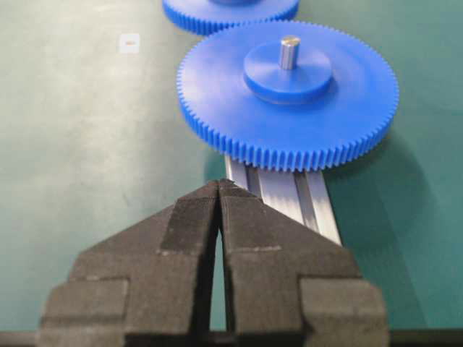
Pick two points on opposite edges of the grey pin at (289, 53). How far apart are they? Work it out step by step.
Physical span ≈ 2.1 cm
Endpoints: (289, 69), (290, 36)
Apparent span = √((290 − 289)² + (69 − 36)²) = 33 px
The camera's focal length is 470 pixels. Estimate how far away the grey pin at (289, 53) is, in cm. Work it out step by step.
Distance = focal length × physical span / apparent span = 470 × 2.1 / 33 = 29.9 cm
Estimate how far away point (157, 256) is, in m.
0.092
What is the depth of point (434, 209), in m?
0.316
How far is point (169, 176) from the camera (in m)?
0.339
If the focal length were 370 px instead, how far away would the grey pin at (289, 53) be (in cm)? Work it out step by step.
Distance = focal length × physical span / apparent span = 370 × 2.1 / 33 = 23.5 cm
